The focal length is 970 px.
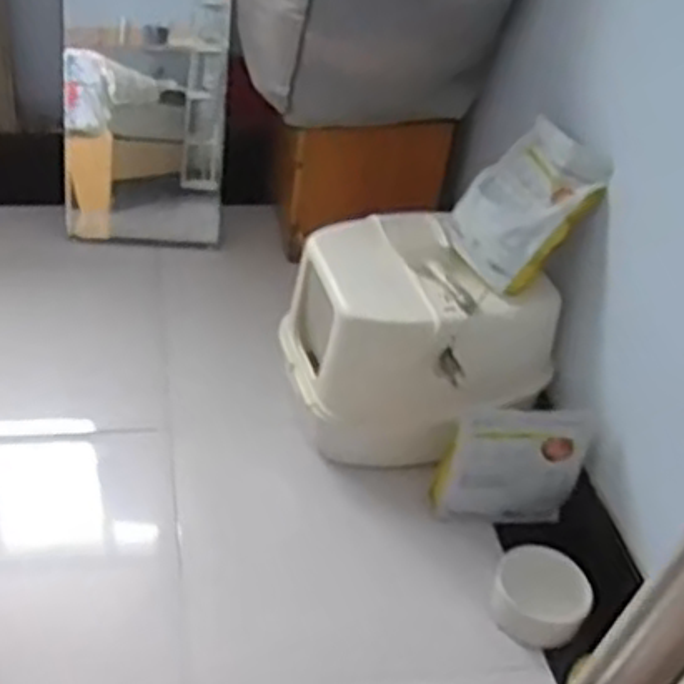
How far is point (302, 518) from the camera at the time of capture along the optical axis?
1.884 metres

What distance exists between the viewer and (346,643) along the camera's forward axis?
1730 millimetres

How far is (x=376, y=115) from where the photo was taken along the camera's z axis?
2.241 m

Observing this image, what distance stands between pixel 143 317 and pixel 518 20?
1143 mm

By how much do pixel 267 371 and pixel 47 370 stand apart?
0.733m

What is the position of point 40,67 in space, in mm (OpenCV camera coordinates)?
(-799, -728, 2506)

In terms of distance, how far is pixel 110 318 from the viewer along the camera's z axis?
245.8cm

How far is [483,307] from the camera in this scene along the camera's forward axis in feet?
6.009

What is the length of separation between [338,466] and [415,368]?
284 millimetres

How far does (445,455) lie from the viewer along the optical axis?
187.0 cm

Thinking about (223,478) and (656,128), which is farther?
(223,478)

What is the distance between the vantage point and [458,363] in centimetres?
176.7

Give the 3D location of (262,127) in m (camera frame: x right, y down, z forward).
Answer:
(-0.204, -0.542, 2.430)

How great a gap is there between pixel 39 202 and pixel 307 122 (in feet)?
2.582

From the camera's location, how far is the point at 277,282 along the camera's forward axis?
8.514 ft

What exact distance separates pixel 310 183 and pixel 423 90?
0.382m

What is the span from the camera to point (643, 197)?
1.706 meters

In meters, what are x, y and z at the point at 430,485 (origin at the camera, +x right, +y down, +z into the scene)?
(0.166, 0.274, 1.891)

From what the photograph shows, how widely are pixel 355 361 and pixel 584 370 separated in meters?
0.473

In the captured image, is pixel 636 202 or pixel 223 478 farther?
pixel 223 478
